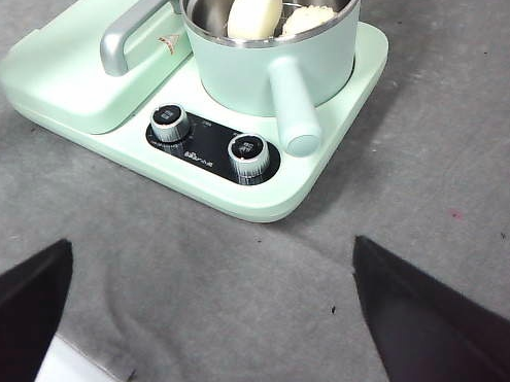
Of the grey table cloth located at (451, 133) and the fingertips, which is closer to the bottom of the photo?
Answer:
the fingertips
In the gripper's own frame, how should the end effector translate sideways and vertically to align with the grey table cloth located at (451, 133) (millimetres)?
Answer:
226 mm right / 81 mm down
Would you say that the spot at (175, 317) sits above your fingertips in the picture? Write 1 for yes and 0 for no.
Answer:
0
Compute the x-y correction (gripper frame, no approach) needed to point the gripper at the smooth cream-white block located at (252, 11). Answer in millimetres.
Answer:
37 mm right / 29 mm up
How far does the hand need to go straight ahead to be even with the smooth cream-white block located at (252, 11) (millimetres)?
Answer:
333 mm
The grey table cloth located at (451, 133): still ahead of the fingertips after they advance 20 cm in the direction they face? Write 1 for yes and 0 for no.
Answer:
1
